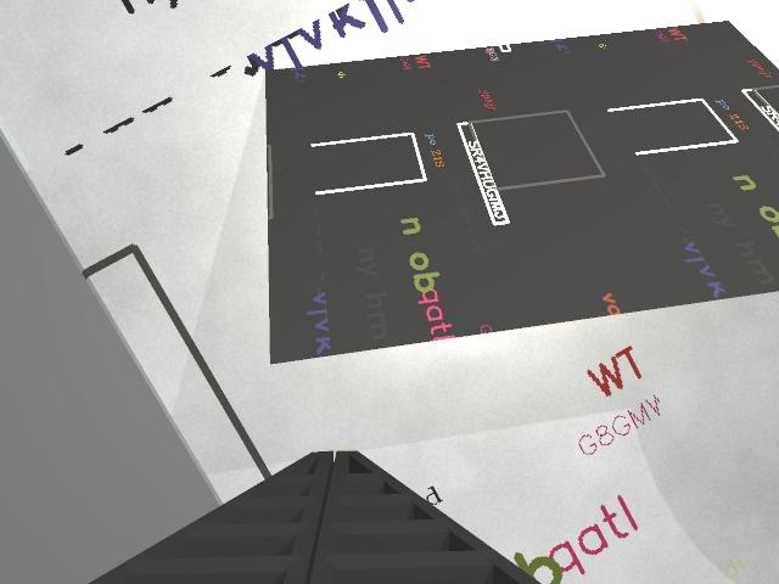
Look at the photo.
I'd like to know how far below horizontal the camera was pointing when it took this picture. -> 85 degrees.
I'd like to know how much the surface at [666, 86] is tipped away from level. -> 38 degrees.
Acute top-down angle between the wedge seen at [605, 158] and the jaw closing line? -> 7 degrees.
